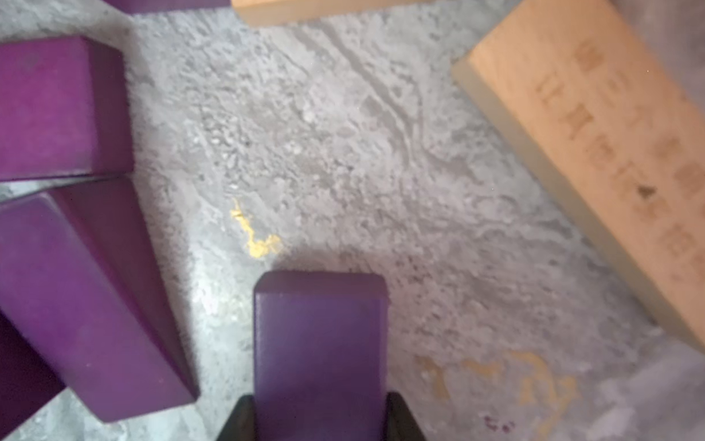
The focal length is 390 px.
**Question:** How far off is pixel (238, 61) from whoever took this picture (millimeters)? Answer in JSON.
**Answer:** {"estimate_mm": 89}

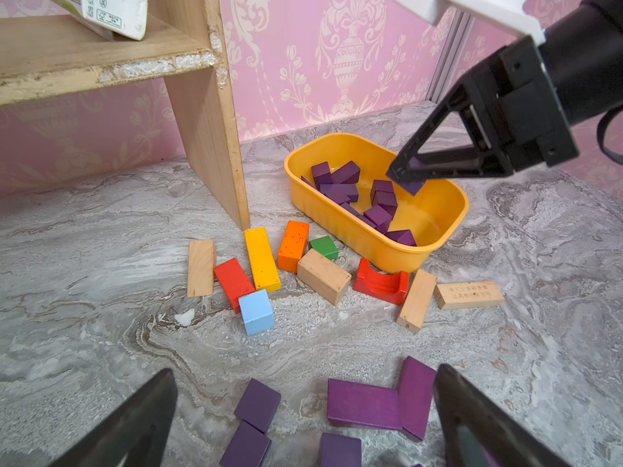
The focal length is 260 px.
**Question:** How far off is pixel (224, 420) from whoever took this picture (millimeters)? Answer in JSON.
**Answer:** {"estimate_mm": 233}

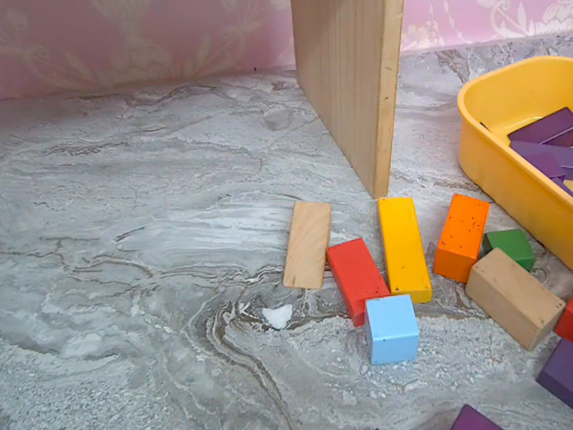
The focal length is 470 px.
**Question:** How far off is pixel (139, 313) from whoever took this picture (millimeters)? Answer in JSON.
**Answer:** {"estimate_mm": 359}

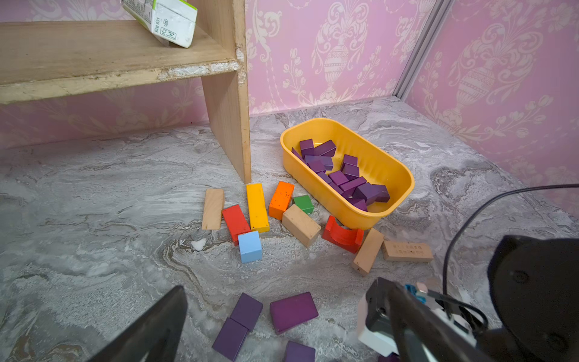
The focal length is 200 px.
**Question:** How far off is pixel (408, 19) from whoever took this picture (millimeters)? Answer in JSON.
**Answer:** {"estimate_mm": 611}

